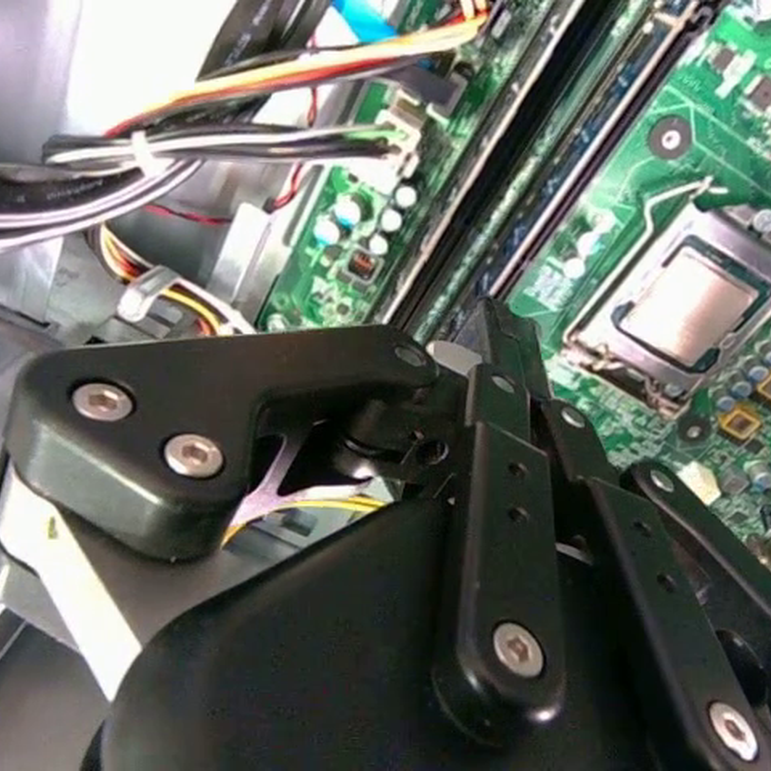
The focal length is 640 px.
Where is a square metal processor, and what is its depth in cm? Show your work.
Position in the image: (693, 304)
Opposite edges: (660, 352), (717, 267)
Apparent size = √((717 - 660)² + (352 - 267)²) = 102 px
True size ≈ 3.3 cm
Depth = focal length × true size / apparent size = 640 × 3.3 / 102 = 20.7 cm
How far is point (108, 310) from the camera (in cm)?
19.7
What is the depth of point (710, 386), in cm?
21.9
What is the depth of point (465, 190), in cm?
17.2
